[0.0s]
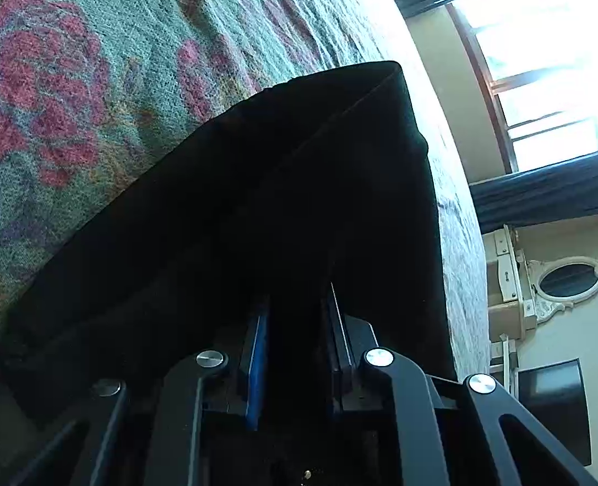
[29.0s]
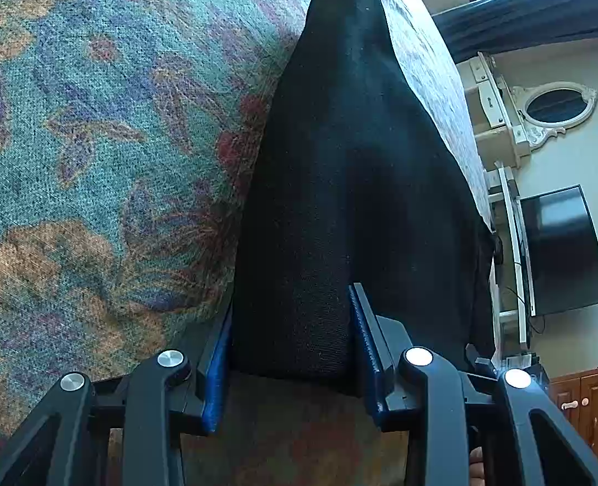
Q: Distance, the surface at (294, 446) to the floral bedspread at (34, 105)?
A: Around 0.194 m.
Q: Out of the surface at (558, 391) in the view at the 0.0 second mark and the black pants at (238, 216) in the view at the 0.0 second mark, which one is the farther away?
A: The surface at (558, 391) in the view at the 0.0 second mark.
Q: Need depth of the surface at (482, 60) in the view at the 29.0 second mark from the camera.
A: Around 2.409 m.
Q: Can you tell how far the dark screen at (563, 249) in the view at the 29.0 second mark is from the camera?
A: Around 1.585 m.
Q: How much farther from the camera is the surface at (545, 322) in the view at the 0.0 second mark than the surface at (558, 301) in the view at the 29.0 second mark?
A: 0.762 m.
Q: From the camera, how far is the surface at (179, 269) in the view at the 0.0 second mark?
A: Around 0.115 m.
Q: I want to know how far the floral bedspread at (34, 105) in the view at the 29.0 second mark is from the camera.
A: Around 0.075 m.
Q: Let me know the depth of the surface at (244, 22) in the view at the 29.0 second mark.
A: Around 0.166 m.
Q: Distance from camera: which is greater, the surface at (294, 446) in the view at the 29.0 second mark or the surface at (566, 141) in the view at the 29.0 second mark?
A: The surface at (566, 141) in the view at the 29.0 second mark.
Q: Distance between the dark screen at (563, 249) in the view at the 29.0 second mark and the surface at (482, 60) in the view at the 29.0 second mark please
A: Around 1.874 m.
